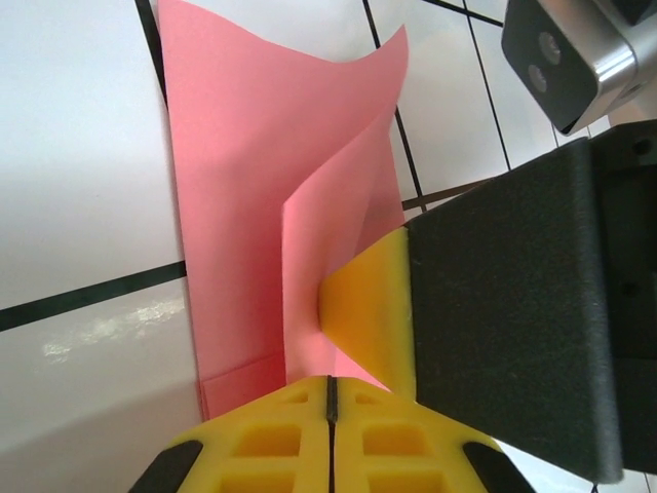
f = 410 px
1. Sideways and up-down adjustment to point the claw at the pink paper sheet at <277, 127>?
left 1.7cm and up 4.9cm
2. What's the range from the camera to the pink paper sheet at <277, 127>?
12.8cm
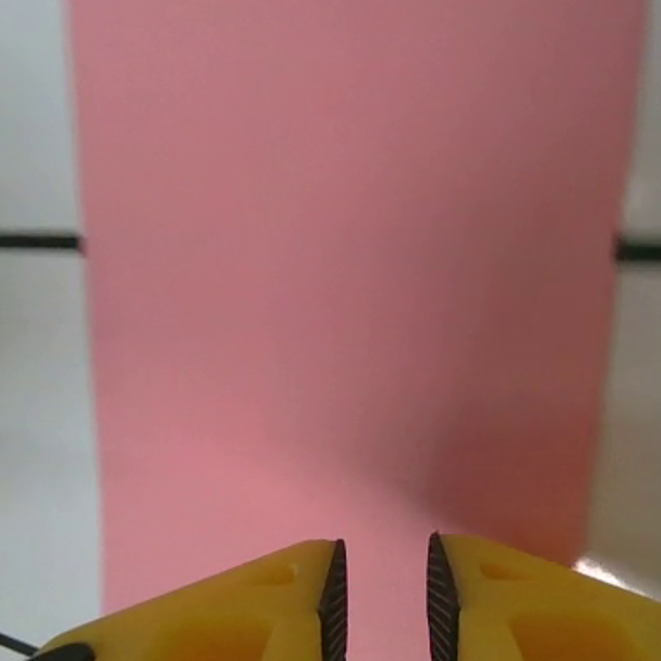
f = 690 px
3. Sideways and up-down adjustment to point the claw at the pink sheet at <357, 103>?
left 0.5cm and up 5.6cm
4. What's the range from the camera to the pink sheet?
10.0cm
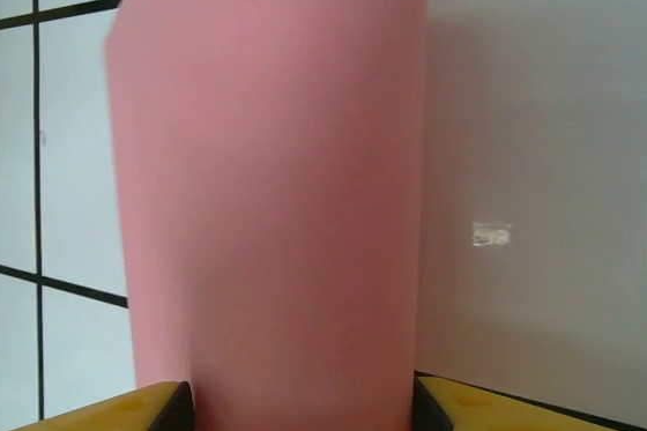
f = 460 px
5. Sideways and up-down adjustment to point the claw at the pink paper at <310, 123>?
right 0.1cm and up 5.6cm
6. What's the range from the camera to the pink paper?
7.2cm
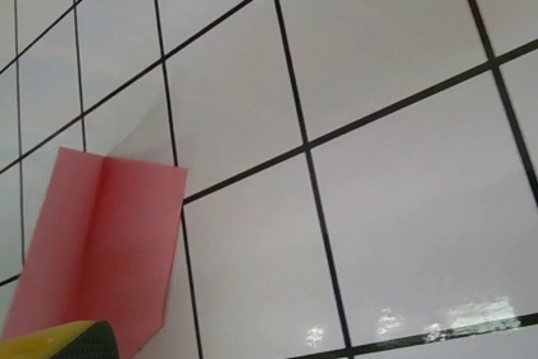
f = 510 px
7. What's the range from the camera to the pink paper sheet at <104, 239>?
34.8cm
